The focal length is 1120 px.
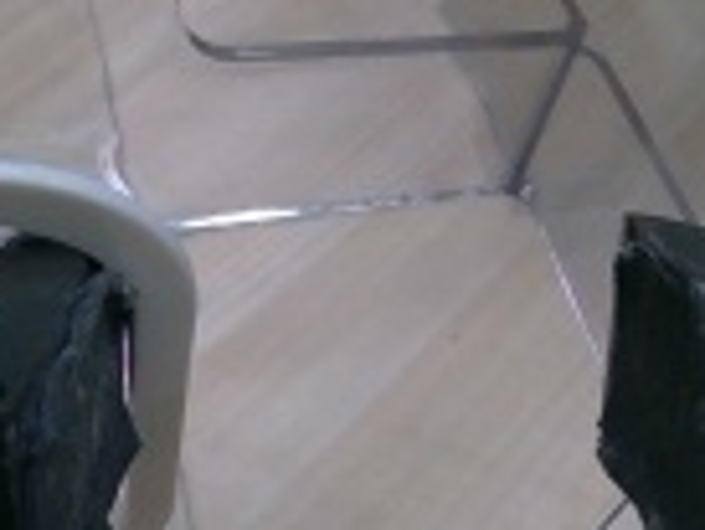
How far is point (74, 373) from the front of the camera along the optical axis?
0.085 metres

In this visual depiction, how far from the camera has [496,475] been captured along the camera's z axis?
0.196 metres

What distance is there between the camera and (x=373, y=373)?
206 mm

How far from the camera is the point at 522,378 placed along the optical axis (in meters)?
0.209

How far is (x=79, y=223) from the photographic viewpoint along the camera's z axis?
9.5 centimetres

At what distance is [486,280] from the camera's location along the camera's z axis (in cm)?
22.0

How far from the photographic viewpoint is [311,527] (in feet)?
0.612

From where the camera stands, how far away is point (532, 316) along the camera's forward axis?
0.217 meters
